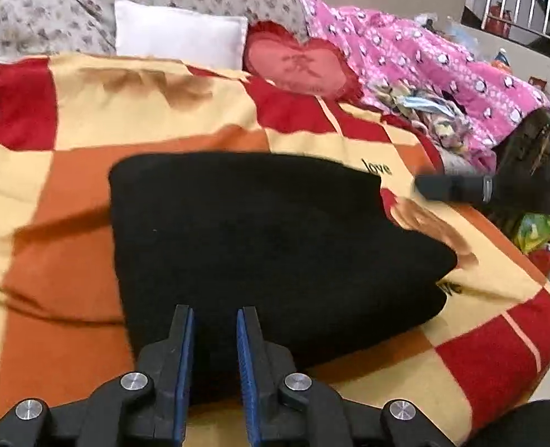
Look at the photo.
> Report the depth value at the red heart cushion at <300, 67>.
about 100.2 cm
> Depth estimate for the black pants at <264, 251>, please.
about 16.1 cm
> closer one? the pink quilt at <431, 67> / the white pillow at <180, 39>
the white pillow
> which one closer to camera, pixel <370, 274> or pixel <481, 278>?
pixel <370, 274>
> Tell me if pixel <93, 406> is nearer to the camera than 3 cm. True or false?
false
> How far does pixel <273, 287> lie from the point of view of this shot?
about 14.8 cm
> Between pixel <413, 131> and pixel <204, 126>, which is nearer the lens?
pixel <204, 126>
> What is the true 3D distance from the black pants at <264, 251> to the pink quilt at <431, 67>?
about 125.9 cm
